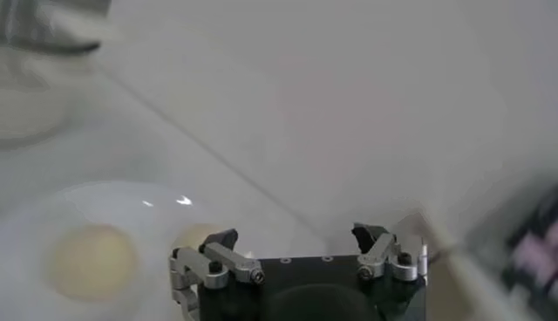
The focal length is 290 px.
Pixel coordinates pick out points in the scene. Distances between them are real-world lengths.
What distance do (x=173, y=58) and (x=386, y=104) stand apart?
0.46m

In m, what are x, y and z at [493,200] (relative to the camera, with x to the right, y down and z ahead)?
(0.433, 0.074, 0.586)

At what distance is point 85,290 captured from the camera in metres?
0.29

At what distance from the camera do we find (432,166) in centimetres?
58.8

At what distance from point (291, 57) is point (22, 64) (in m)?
0.41

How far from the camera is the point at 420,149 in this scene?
58.2 centimetres

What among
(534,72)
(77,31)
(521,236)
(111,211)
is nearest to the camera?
(77,31)

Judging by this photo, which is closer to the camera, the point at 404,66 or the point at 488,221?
the point at 404,66

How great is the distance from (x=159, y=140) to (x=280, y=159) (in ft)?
0.85

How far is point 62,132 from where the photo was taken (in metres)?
0.44

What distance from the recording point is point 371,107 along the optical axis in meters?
0.57

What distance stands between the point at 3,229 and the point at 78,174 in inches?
5.46

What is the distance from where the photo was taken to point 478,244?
0.62 metres

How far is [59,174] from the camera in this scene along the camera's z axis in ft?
1.26

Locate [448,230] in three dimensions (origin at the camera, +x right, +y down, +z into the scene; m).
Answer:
(0.362, 0.145, 0.625)

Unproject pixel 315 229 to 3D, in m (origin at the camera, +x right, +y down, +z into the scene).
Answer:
(0.079, 0.158, 0.693)

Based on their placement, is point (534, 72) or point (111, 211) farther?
point (534, 72)

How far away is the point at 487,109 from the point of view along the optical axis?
535 millimetres

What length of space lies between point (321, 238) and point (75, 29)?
59.9 centimetres

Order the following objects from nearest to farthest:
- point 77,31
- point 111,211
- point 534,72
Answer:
point 77,31 < point 111,211 < point 534,72

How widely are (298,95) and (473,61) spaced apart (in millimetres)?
324

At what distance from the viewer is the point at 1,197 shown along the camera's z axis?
0.32 meters

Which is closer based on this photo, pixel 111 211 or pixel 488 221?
pixel 111 211
